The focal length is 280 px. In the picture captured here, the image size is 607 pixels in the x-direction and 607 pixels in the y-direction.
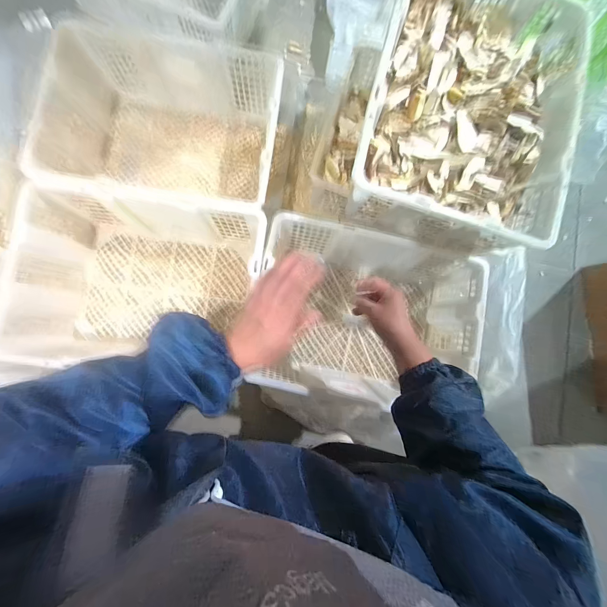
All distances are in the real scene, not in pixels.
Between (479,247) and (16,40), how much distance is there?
1203 mm

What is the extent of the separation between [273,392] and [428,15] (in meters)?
0.806

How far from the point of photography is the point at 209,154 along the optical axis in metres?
0.731

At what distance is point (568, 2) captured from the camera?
1.721 feet

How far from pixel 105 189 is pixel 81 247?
0.639 ft

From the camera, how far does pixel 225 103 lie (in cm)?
73.0

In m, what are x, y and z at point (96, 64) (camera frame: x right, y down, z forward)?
(-0.470, -0.542, 0.643)

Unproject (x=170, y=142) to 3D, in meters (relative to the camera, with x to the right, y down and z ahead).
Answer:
(-0.339, -0.410, 0.724)

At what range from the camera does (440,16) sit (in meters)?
0.514

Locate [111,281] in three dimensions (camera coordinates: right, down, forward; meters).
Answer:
(-0.462, -0.054, 0.682)

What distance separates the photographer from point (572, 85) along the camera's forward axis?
1.633 feet

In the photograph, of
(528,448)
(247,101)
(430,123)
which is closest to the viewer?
(430,123)

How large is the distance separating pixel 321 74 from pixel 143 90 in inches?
18.34

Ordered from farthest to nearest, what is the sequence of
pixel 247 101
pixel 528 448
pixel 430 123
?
pixel 247 101
pixel 528 448
pixel 430 123

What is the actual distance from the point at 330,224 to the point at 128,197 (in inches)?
16.36

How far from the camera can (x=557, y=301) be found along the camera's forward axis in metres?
0.773

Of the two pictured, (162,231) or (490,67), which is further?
(162,231)

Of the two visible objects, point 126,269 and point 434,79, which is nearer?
point 434,79

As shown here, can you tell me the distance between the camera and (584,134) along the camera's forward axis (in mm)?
691

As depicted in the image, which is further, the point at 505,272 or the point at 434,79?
the point at 505,272

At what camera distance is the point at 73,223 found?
671 millimetres

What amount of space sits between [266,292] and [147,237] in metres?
0.496

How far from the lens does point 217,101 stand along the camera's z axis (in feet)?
2.382
